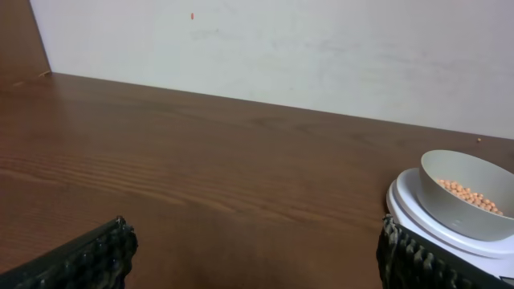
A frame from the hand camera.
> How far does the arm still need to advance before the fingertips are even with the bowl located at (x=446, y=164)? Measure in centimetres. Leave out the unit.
22.1
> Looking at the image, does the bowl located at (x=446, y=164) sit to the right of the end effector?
Yes
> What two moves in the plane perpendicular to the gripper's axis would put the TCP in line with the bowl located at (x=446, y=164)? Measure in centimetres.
24.5 right, 10.0 down
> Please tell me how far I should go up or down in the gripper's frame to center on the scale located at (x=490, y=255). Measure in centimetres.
15.1 down
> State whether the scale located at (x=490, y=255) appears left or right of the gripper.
right
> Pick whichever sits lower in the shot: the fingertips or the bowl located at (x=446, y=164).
The fingertips
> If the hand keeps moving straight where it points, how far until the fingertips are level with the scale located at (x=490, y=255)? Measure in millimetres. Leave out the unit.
122
